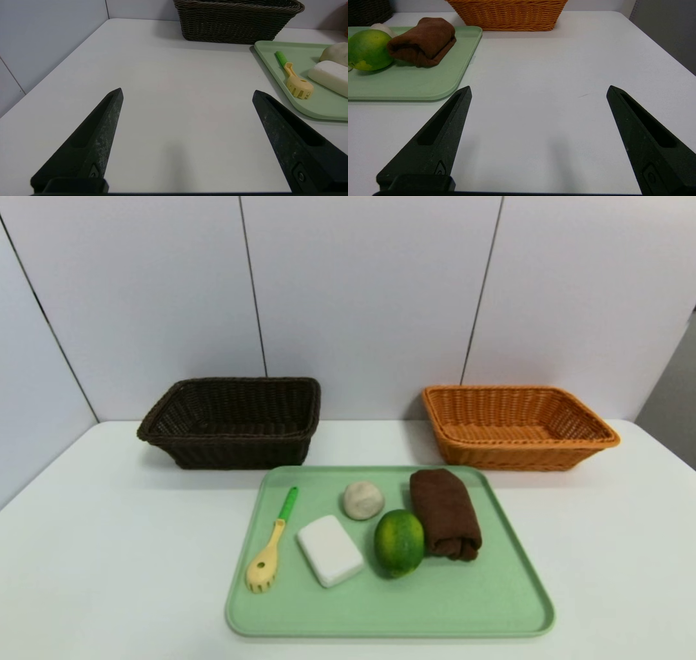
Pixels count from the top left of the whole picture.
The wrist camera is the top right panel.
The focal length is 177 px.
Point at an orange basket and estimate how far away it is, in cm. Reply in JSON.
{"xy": [508, 15], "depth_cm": 41.2}
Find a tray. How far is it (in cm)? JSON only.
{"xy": [429, 87], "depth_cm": 28.2}
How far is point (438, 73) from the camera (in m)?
0.309
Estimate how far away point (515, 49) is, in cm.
37.6
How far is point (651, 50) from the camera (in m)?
0.368
